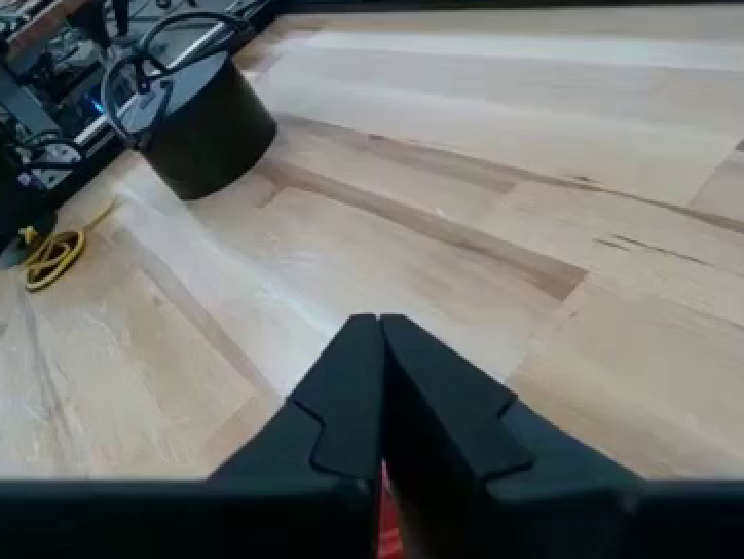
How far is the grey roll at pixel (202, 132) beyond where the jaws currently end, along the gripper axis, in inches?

15.6 inches.

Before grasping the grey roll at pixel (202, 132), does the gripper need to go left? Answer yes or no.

Yes.

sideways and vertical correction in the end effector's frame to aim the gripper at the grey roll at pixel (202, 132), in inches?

Left: 3.8 inches and down: 1.8 inches.

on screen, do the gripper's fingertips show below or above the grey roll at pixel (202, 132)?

Below.

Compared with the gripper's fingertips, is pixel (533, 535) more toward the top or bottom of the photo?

Bottom.

